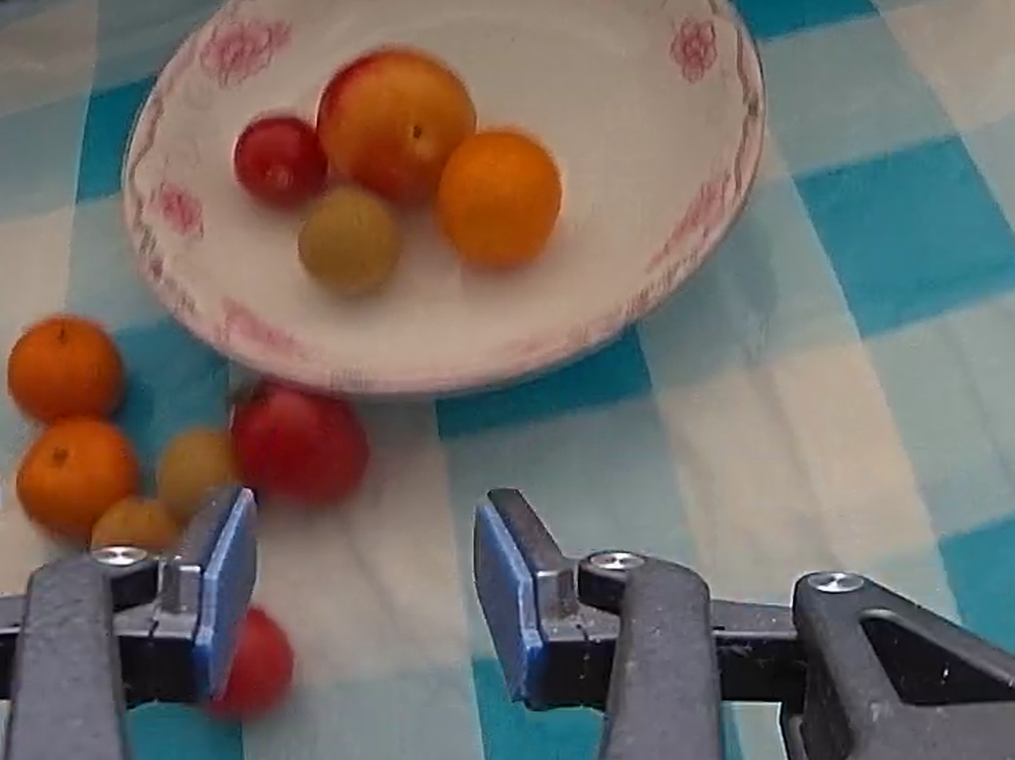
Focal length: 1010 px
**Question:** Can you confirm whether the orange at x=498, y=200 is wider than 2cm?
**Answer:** Yes.

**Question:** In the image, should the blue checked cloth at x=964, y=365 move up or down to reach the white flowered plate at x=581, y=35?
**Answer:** up

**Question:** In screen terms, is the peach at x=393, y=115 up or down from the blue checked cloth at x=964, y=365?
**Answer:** up

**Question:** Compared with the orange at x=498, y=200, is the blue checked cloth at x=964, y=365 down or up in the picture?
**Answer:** down

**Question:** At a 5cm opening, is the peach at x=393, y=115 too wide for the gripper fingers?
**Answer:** No.

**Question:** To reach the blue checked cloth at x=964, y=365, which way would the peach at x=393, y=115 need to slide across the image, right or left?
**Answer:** right

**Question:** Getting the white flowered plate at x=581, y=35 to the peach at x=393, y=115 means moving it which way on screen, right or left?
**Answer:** left

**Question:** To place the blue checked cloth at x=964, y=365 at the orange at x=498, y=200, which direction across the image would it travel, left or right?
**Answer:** left

